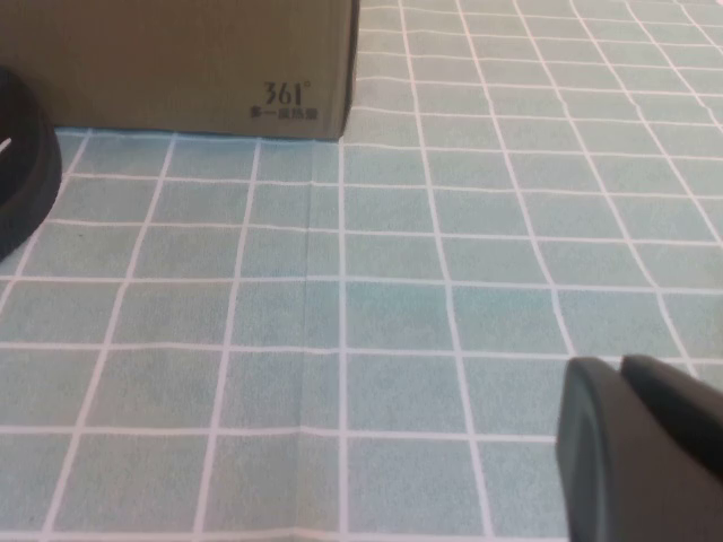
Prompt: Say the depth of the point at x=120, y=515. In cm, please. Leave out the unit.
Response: 23.2

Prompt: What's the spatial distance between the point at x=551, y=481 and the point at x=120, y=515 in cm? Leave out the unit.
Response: 15.1

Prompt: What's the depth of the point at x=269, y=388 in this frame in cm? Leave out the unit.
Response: 27.3

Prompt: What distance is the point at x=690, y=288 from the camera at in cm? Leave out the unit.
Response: 33.3

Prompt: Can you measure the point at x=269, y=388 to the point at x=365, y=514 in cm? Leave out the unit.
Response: 6.4

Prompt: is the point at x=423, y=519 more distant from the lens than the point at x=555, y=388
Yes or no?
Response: no

